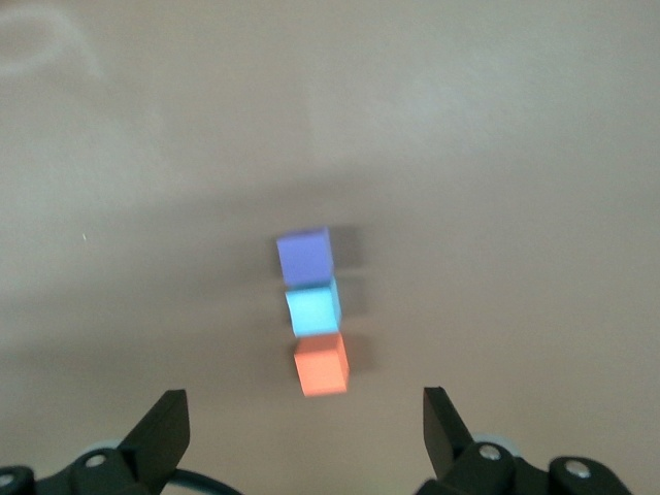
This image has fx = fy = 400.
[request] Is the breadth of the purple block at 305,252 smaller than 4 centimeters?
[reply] no
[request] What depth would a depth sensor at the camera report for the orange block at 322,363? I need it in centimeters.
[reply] Approximately 55.4 centimeters.
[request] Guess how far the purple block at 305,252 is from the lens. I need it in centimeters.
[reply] About 51.4 centimeters from the camera.
